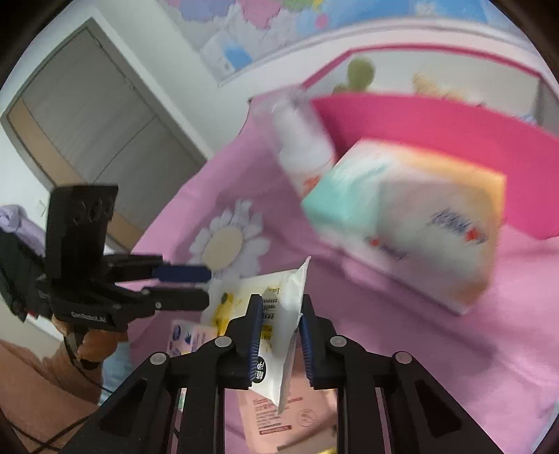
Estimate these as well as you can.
<question>Which sits closer to the camera, the point at (330, 207) or the point at (254, 183), in this frame? Answer in a sentence.</question>
<answer>Of the point at (330, 207) and the point at (254, 183), the lower depth value goes to the point at (330, 207).</answer>
<question>Which one is less deep in the scene, the point at (232, 94) or the point at (235, 292)? Answer in a sentence.</question>
<answer>Of the point at (232, 94) and the point at (235, 292), the camera is closer to the point at (235, 292).</answer>
<question>i need the depth for the point at (286, 158)
Answer in m. Round it. Answer in a sentence.</question>
<answer>Judging by eye, the point at (286, 158) is 0.15 metres from the camera.</answer>
